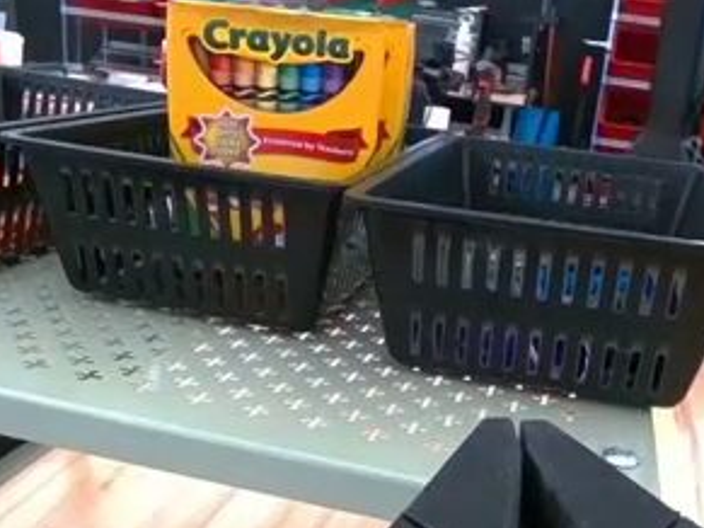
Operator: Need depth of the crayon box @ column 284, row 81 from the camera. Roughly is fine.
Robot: 279 mm
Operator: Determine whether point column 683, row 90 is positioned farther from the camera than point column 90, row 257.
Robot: yes
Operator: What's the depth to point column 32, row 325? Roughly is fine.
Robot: 248 mm
